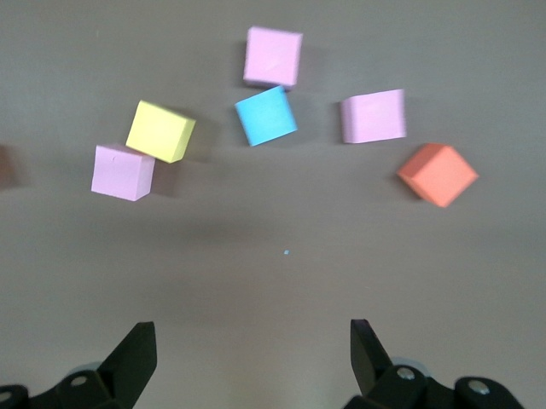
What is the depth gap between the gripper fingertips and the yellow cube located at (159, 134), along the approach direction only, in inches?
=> 10.9 inches.
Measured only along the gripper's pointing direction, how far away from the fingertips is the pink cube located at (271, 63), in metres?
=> 0.269 metres.
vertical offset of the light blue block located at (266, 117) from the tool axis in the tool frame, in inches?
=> Up by 5.6 inches.
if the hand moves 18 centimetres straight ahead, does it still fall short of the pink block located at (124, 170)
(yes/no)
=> Yes.
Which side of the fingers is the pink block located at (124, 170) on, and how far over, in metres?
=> Left by 0.186 metres.
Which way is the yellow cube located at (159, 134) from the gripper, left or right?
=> Left.
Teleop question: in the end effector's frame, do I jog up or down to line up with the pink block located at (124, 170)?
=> Up.
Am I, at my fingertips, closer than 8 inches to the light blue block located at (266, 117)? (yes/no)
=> No.
